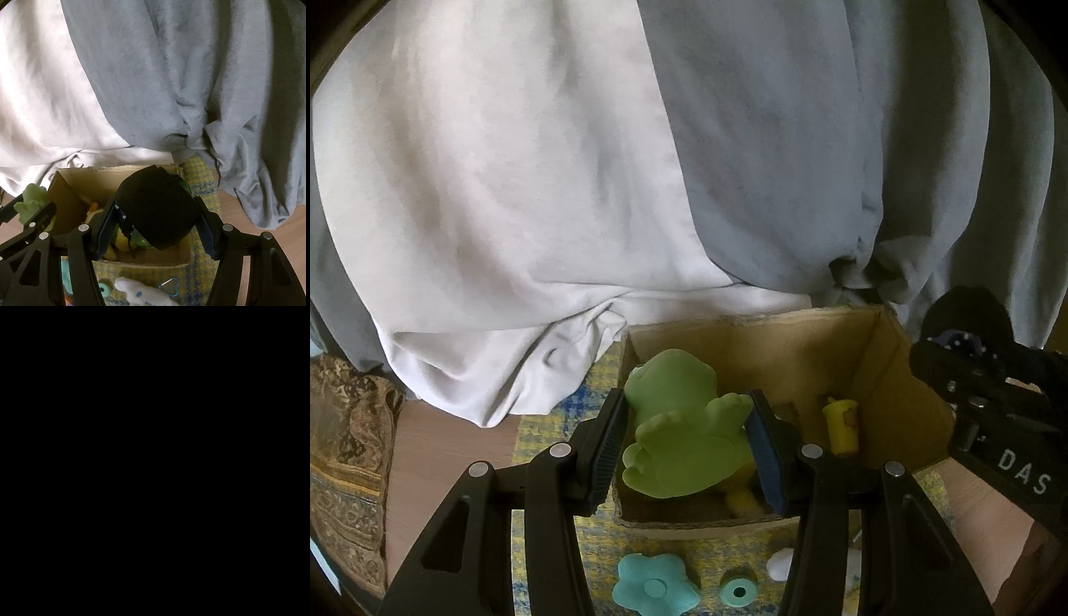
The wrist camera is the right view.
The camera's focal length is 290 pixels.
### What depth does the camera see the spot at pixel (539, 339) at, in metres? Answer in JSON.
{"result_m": 0.341}

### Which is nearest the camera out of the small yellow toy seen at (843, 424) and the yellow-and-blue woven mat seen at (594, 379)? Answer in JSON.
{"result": "small yellow toy"}

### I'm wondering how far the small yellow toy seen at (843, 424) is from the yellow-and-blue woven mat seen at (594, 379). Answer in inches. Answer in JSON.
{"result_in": 12.2}

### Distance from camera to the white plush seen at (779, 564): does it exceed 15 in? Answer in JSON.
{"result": false}

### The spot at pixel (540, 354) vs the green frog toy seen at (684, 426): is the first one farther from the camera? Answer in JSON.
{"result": true}

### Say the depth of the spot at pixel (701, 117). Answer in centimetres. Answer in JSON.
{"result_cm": 22.0}

